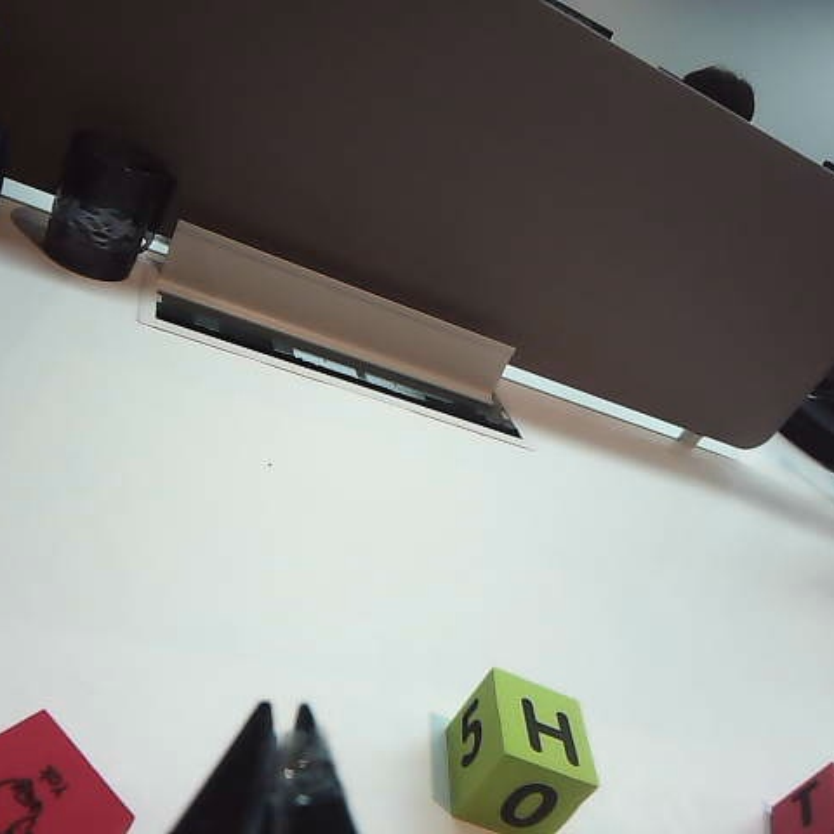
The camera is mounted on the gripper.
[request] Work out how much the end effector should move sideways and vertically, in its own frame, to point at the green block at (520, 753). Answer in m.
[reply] right: 0.080 m, down: 0.225 m
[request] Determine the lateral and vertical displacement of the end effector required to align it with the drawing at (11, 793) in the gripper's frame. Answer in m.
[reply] left: 0.098 m, down: 0.139 m
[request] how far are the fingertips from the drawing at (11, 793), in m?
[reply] about 0.193 m
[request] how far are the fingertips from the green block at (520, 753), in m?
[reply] about 0.297 m
